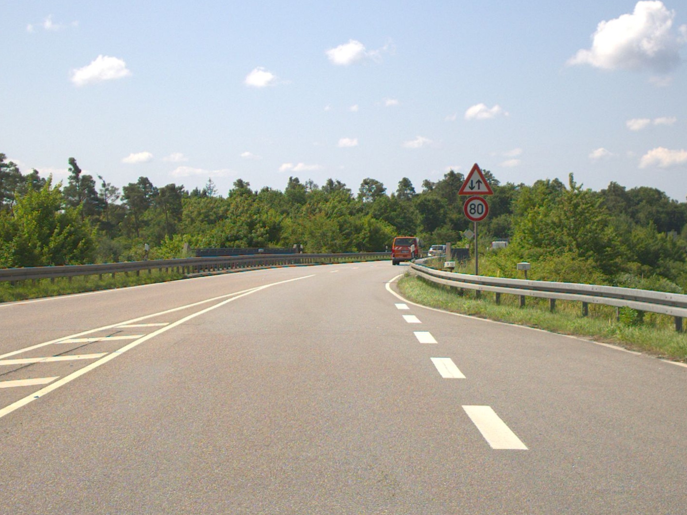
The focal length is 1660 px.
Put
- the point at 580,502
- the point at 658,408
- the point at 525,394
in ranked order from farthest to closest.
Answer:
the point at 525,394
the point at 658,408
the point at 580,502

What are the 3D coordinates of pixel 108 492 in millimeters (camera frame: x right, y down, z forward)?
(-1396, 1385, 9841)

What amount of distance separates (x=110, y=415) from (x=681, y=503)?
5.85 meters

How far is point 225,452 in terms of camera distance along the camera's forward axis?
11635 millimetres

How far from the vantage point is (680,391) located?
16657 millimetres

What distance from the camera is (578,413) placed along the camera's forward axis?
1450 cm

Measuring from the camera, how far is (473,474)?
10.7 m

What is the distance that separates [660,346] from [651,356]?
113 cm

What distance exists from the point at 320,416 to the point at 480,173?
2437cm

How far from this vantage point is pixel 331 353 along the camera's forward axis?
21594 millimetres

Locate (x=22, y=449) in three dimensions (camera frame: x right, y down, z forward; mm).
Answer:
(-2267, 1349, 11731)

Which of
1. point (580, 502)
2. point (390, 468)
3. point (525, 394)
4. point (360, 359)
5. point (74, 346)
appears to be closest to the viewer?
point (580, 502)

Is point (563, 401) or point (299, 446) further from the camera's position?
point (563, 401)

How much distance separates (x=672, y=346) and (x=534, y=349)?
1860 mm

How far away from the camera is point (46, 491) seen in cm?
980

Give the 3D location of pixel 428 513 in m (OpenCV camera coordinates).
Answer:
(0.47, 1.40, 9.10)

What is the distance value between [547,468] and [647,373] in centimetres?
820

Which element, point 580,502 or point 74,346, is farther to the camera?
point 74,346

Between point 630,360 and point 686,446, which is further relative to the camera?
point 630,360

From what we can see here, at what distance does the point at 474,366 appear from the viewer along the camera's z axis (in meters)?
19.5

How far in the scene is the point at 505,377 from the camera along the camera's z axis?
1815 centimetres

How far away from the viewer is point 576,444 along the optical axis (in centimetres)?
1235

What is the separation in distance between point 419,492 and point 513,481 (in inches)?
27.2
